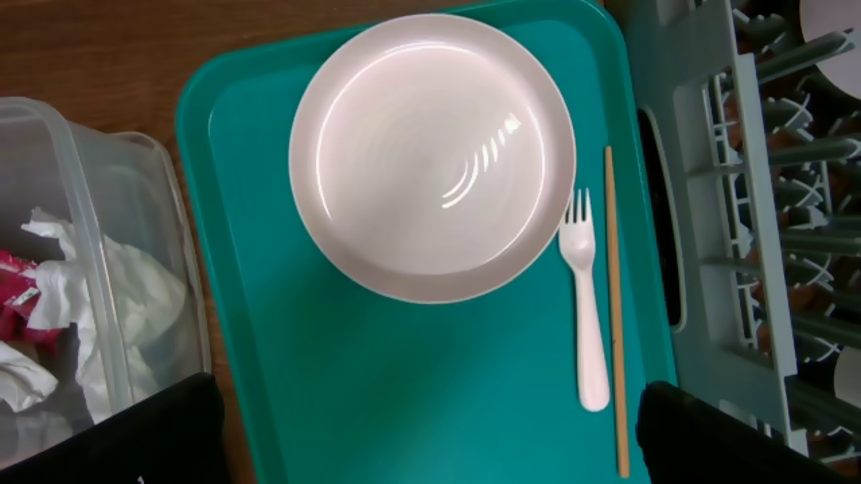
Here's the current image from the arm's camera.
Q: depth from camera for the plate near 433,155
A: roughly 29.7 centimetres
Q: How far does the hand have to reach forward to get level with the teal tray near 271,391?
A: roughly 16.3 centimetres
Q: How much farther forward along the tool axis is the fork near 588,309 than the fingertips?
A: roughly 18.0 centimetres
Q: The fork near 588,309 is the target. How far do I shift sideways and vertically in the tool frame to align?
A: right 10.9 centimetres / down 10.2 centimetres
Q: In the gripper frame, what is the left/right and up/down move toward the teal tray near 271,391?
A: left 11.5 centimetres / down 16.1 centimetres
